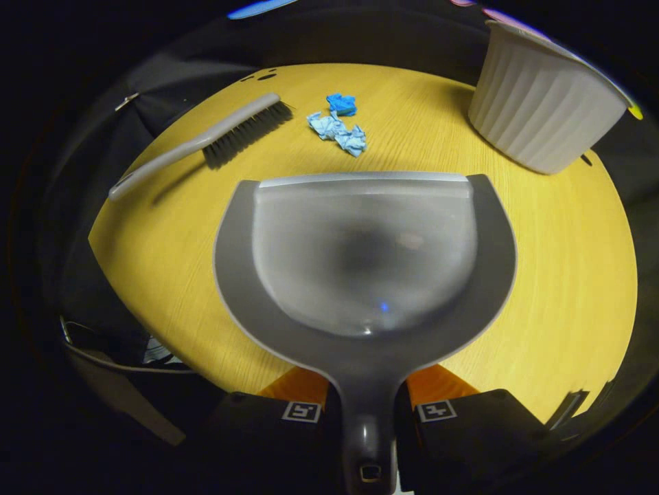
what depth is the spot at (306, 410) at
Answer in a sentence.
=> I'd estimate 64 mm.
Of the small grey broom at (211, 141) and the grey dustpan at (362, 254), which lies nearer to the camera? Tell me briefly.
=> The grey dustpan, it seems.
Which is nearer to us in this shot, the spot at (401, 283) or the spot at (425, 342)? Answer in a sentence.
=> The spot at (425, 342) is closest.
How far does the camera sit from the spot at (491, 248)? Tell me briefly.
=> 123 mm, roughly.
how far away is the spot at (401, 283) from the spot at (465, 293)
Tell me briefly.
=> 48 mm
Depth to the spot at (430, 304), please. Answer in a sentence.
=> It's 139 mm away.
